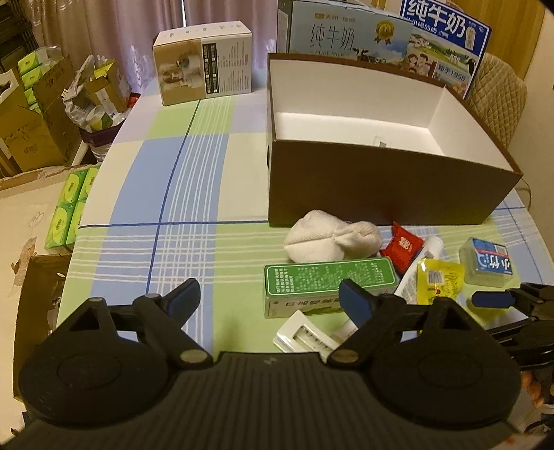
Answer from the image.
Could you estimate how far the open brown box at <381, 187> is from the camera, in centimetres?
24.5 cm.
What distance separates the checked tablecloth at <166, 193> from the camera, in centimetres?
32.0 cm.
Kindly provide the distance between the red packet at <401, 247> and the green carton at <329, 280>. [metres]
0.114 m.
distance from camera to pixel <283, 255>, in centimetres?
27.7 cm.
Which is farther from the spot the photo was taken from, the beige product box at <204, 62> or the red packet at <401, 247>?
The beige product box.
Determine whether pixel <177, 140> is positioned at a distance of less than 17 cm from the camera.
No.
